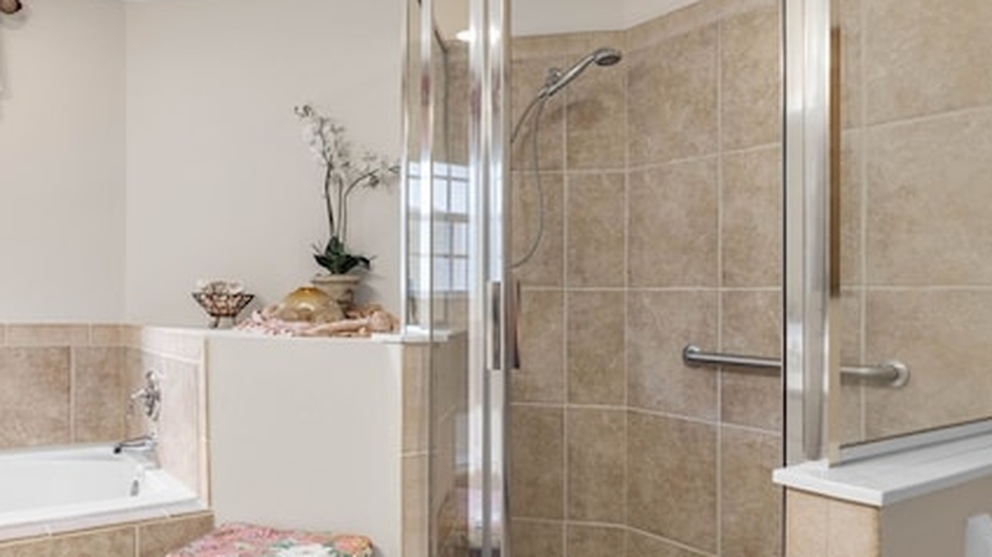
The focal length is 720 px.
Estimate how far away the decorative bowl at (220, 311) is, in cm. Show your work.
Edge pixels: (193, 298), (255, 298)
Physical span ≈ 23.9 cm
Span in pixels = 255 − 193 = 62 px
Distance = focal length × physical span ÷ span in pixels = 720 × 23.9 ÷ 62 = 277.5 cm
